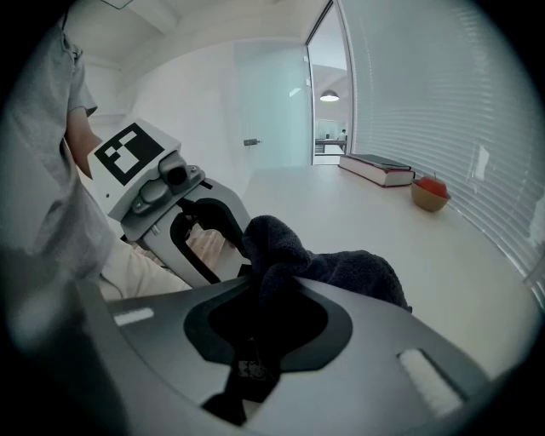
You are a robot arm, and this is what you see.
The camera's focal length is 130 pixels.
**Question:** Which one's further back, point x=375, y=193 or point x=289, y=135?
**Answer:** Point x=289, y=135.

**Question:** For this photo, is point x=272, y=133 or point x=169, y=146 closer to the camera?
**Answer:** Point x=169, y=146.

**Question:** farther from camera: point x=293, y=171 than point x=210, y=105?
**Answer:** No.

**Question:** What depth does the camera see point x=233, y=158 at?
**Answer:** ~1.62 m.

**Question:** Tell me how far it is between point x=289, y=135 and point x=375, y=193.
**Answer:** ~1.61 m.

**Question:** How long would a straight line from point x=210, y=105 to point x=293, y=171 be?
**Answer:** ~1.66 m.

**Question:** What's the distance between point x=233, y=158 and point x=272, y=133?
**Answer:** ~0.61 m.

